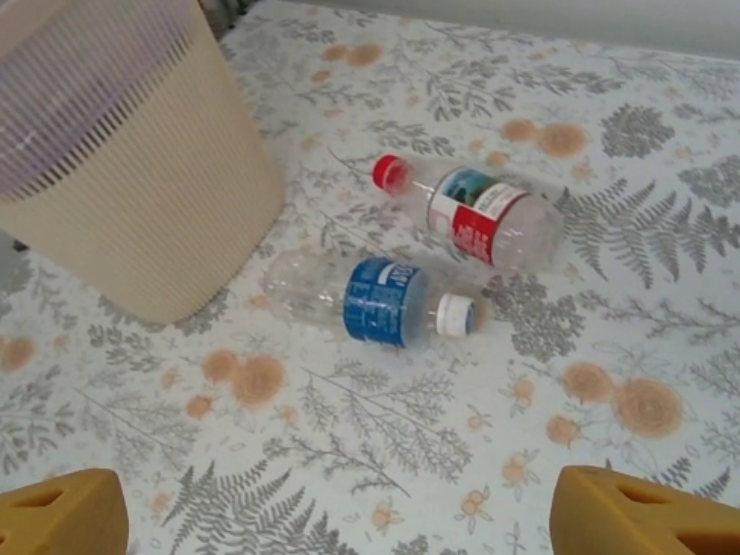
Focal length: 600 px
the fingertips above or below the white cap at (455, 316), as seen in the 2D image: below
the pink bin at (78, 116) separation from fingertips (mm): 356
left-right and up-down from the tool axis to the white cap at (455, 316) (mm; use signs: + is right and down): 85, 139
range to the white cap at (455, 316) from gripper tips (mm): 343
